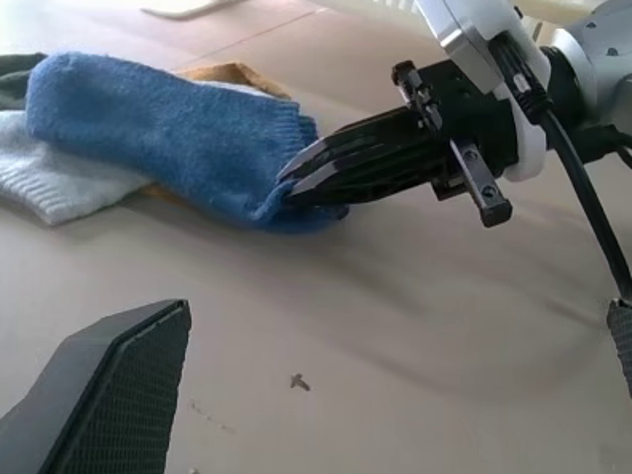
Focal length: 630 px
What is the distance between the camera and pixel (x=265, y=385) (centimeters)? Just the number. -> 22.2
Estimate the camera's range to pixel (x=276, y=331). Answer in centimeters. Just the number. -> 24.7
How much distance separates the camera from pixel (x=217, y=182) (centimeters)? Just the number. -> 30.9
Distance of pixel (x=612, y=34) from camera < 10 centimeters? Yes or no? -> No
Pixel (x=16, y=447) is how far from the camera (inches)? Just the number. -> 2.5
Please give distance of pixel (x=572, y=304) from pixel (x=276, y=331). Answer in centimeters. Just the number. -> 14.6
